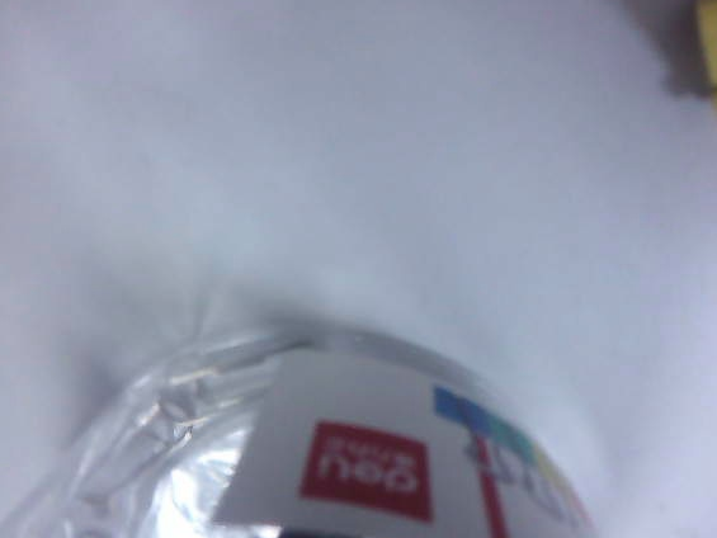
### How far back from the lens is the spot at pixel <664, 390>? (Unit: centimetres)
8.8cm.

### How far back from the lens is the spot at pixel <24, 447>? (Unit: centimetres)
10.0cm.

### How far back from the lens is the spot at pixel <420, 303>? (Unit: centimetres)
8.7cm.

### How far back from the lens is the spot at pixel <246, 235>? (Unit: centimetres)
8.5cm.

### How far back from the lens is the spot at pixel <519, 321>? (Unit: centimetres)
8.6cm.

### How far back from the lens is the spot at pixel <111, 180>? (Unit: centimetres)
8.4cm.

